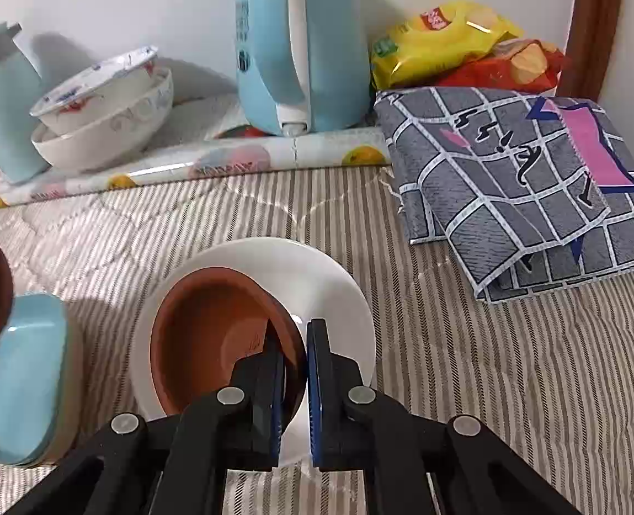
The distance between the camera and point (90, 75) comes out to 35.1 centimetres.
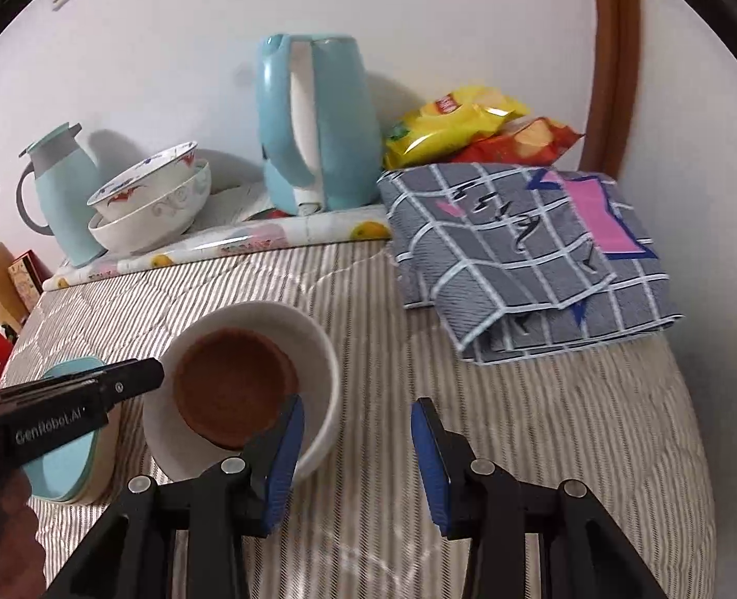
The distance between the camera and point (148, 128) comes out to 37.2 centimetres.
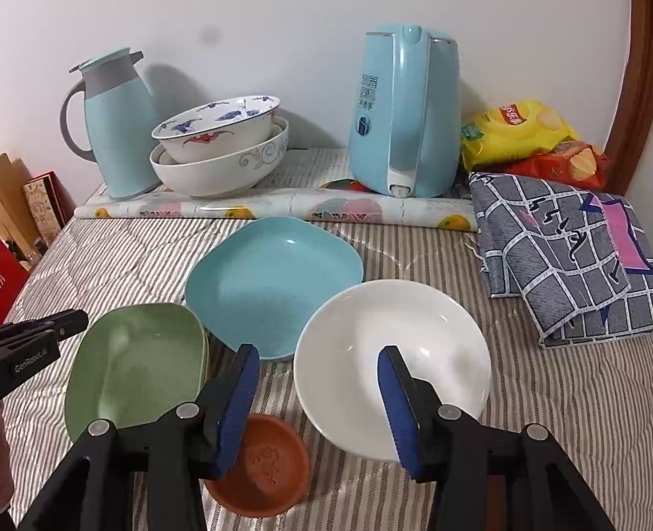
The distance between the camera and point (352, 41) comes out to 35.8 centimetres.
